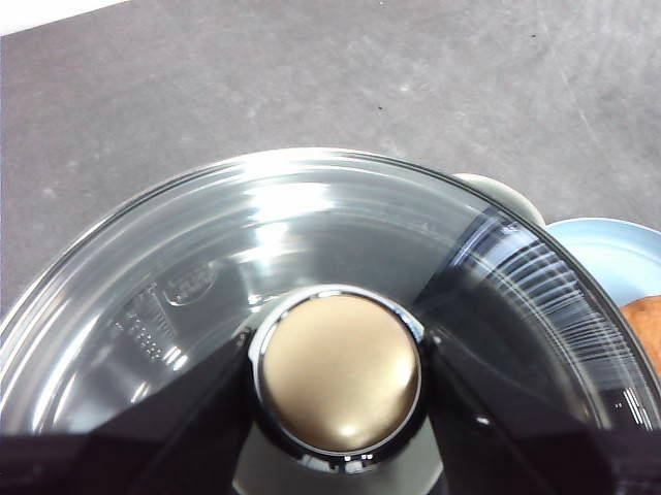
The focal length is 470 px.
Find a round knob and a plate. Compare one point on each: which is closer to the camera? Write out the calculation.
Round knob: pixel (341, 361), depth ≈ 11.0 cm
Plate: pixel (618, 252), depth ≈ 37.1 cm
Depths: 11.0 < 37.1
Closer to the camera: round knob
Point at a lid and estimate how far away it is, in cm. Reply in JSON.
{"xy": [155, 289], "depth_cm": 17.8}
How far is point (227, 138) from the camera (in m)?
0.421
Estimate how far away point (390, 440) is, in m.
0.105
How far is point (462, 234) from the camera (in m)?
0.185
